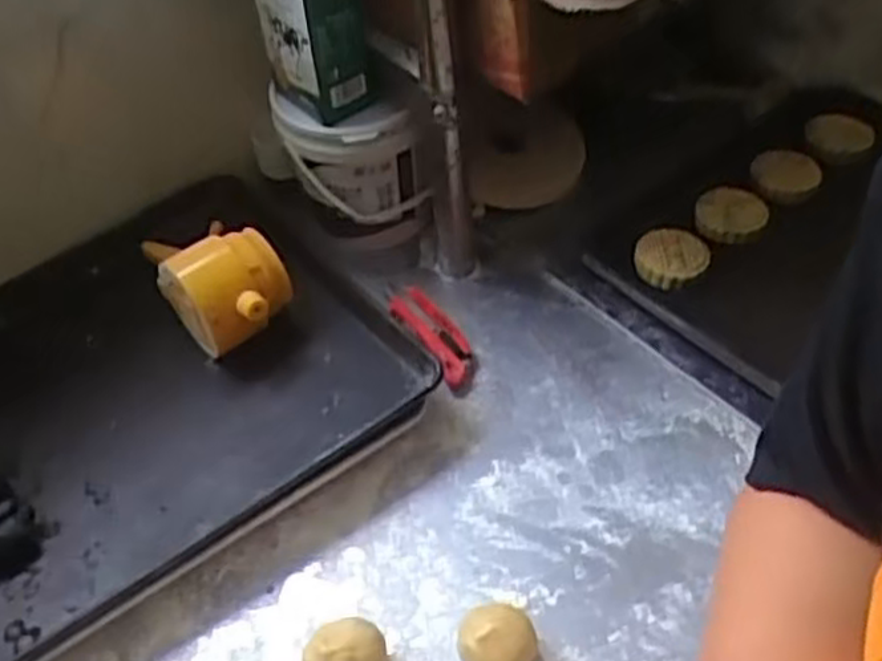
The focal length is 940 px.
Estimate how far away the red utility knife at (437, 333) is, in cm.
89.3
